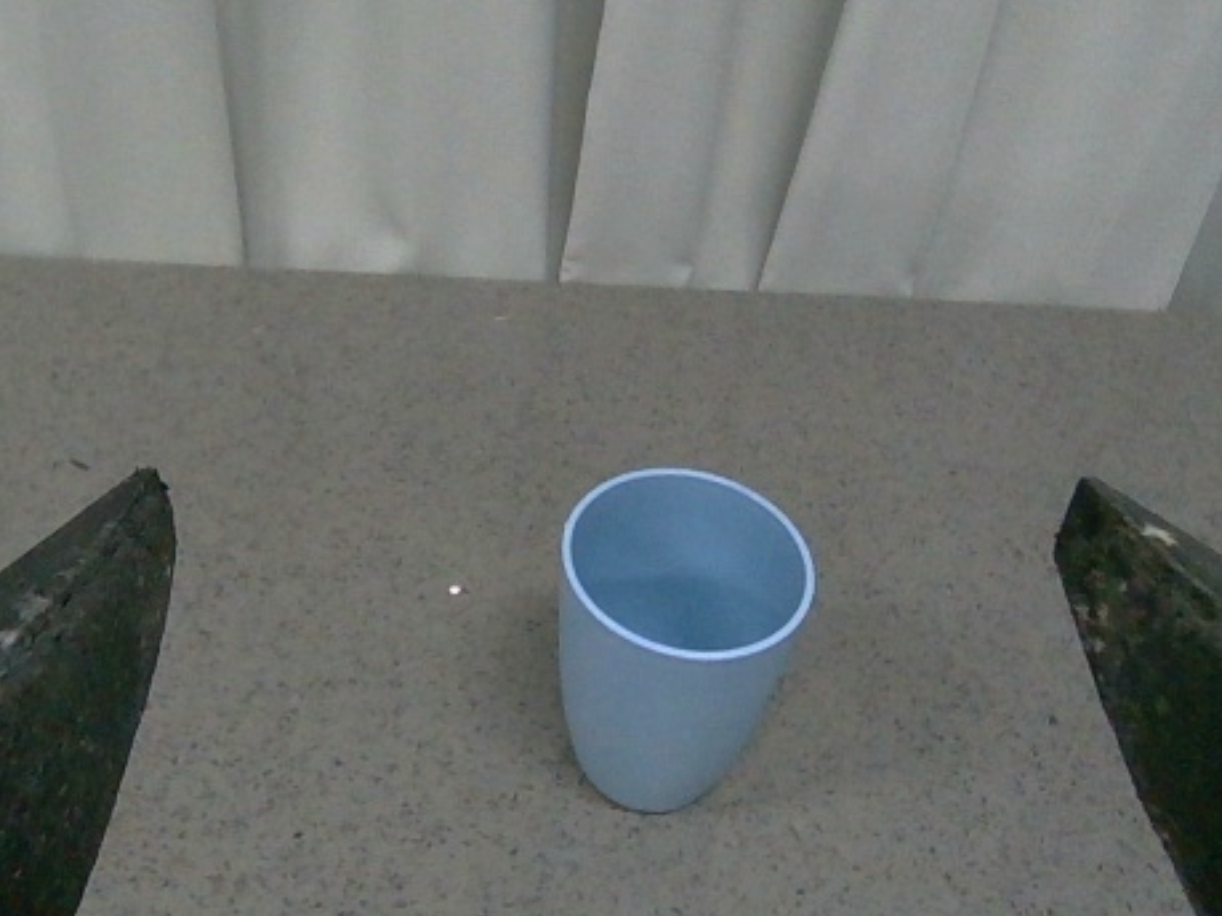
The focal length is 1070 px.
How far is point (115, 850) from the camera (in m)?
0.349
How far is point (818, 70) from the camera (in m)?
0.597
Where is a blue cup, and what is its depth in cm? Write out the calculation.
Pixel: (685, 600)
Endpoints: (686, 472), (686, 802)
Apparent size = 802 − 472 = 330 px
Real size ≈ 11.3 cm
Distance = focal length × real size / apparent size = 1070 × 11.3 / 330 = 36.6 cm
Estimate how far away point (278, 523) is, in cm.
47.8
